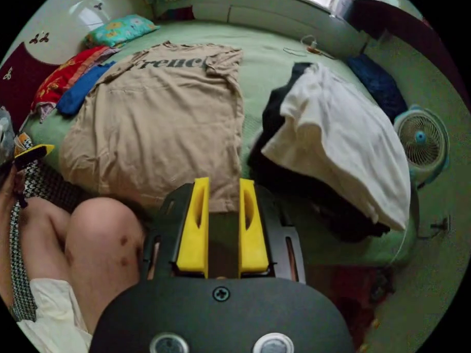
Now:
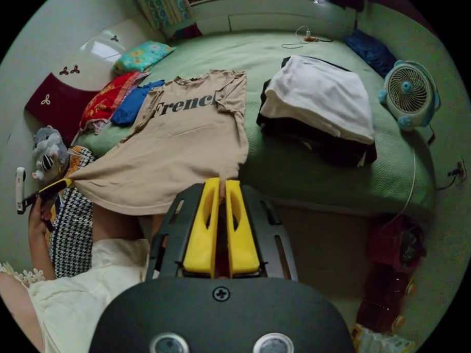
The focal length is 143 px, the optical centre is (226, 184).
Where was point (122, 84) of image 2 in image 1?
[84, 60]
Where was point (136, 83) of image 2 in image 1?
[100, 60]
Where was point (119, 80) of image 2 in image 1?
[83, 54]
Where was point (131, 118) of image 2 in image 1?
[75, 107]
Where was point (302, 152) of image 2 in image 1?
[304, 215]
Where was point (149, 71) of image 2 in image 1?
[120, 47]
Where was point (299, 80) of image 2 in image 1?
[340, 106]
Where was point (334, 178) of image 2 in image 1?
[334, 250]
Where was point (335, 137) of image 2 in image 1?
[362, 212]
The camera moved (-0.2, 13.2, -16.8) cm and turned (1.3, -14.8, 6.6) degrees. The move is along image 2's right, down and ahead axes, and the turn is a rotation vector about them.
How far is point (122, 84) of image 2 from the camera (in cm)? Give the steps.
Match in image 1: (84, 60)
Lens distortion: too large to triangulate
Depth: about 76.8 cm
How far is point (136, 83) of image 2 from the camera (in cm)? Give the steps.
Match in image 1: (100, 60)
Lens distortion: too large to triangulate
Depth: about 84.2 cm
